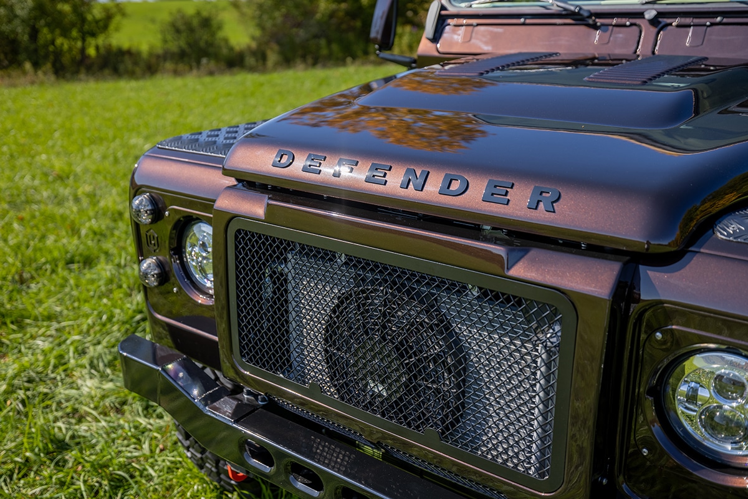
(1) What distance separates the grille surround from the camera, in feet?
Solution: Roughly 6.4 ft
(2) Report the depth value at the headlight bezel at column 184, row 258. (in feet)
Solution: Roughly 7.9 ft
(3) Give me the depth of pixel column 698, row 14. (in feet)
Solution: Roughly 8.0 ft
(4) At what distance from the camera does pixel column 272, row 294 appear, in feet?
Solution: Roughly 6.8 ft
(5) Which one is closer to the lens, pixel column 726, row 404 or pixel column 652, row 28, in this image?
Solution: Pixel column 726, row 404
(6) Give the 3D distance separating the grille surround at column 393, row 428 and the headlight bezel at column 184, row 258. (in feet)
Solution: Roughly 2.4 ft
